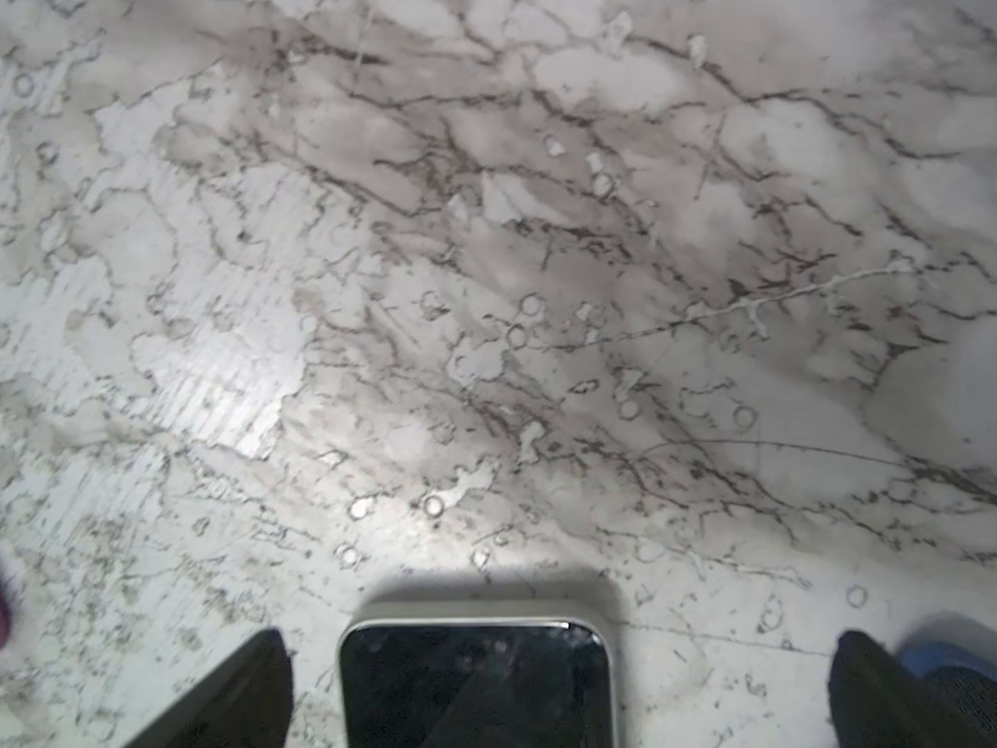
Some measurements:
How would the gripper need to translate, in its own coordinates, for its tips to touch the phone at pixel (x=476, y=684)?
left: 20 millimeters, down: 48 millimeters, forward: 30 millimeters

